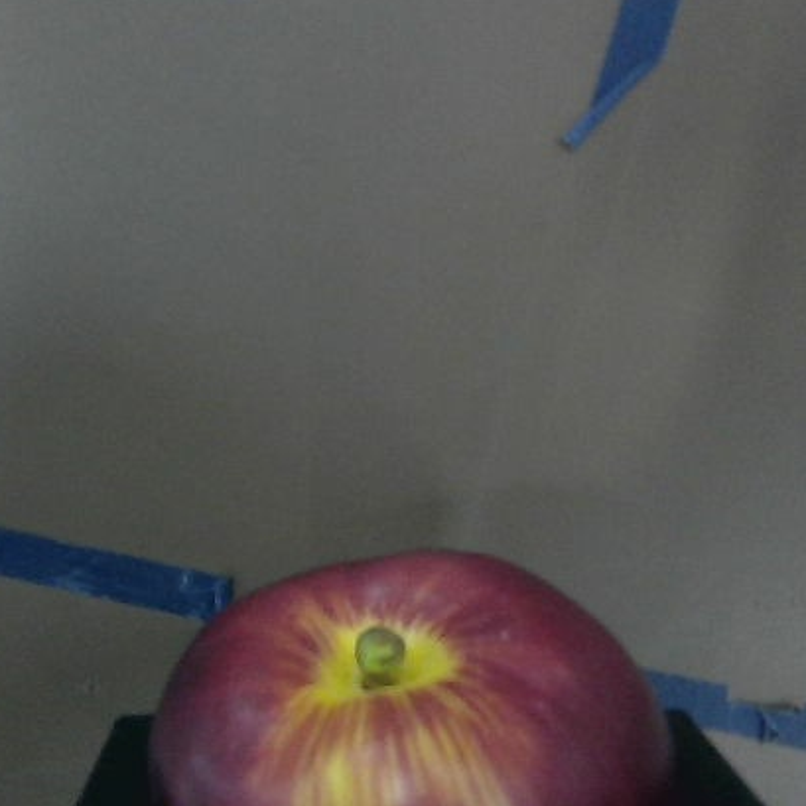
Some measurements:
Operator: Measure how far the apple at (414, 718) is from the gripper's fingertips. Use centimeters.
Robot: approx. 5.4 cm
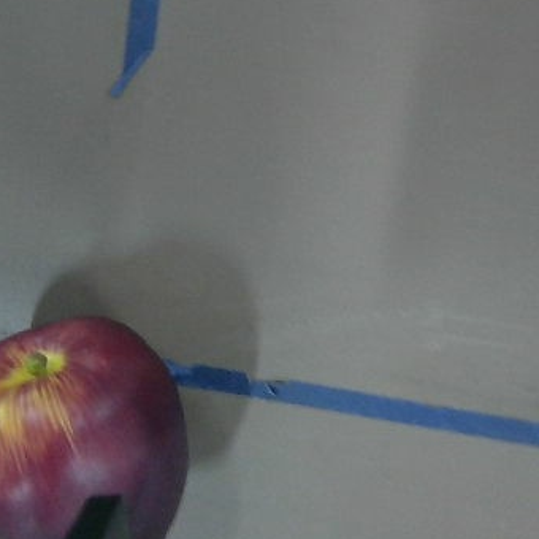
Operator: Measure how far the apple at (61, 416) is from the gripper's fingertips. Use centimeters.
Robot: approx. 10.0 cm
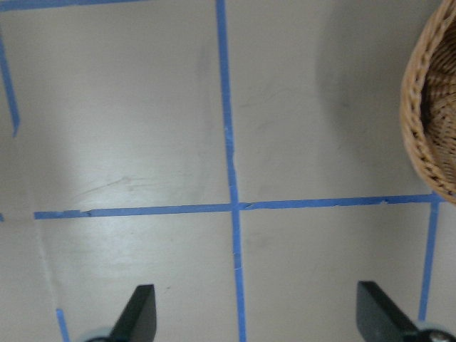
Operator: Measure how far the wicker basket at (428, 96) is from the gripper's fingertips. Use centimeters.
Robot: approx. 30.3 cm
